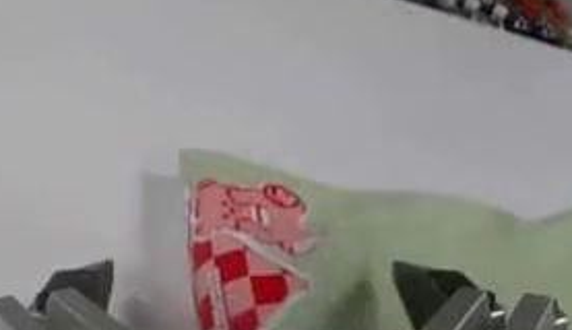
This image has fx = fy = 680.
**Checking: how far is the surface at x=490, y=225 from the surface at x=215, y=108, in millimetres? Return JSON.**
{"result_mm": 162}

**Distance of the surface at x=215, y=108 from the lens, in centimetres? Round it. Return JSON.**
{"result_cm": 36}

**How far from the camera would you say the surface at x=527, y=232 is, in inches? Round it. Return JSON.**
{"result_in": 16}

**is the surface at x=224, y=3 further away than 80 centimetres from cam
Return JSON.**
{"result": false}

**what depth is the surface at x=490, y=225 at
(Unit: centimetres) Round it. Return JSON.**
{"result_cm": 39}

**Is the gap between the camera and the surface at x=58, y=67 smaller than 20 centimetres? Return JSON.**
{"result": false}

